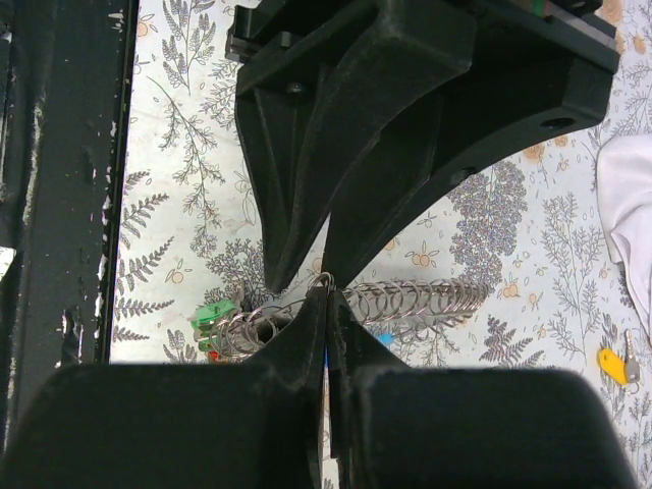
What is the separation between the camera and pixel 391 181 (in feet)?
0.46

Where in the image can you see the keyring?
[322, 279]

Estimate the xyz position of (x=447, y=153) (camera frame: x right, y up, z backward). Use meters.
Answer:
(0.036, 0.029, -0.121)

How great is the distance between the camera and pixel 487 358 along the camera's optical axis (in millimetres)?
344

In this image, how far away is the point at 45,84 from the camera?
0.820ft

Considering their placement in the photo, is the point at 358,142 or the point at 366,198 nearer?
the point at 358,142

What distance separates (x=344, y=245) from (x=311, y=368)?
0.09 metres

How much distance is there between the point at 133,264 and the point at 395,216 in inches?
7.64

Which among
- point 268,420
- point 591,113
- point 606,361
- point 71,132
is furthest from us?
point 606,361

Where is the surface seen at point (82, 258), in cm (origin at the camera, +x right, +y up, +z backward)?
(-15.7, -0.6, -25.0)

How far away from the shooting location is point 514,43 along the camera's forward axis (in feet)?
0.29

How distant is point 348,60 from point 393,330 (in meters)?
0.26

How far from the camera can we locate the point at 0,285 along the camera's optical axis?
0.23 m

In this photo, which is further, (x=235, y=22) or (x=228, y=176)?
(x=228, y=176)

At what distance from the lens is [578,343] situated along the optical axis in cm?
37.8

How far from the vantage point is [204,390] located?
0.108ft

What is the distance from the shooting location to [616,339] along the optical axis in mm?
395

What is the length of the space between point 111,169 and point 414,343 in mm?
255
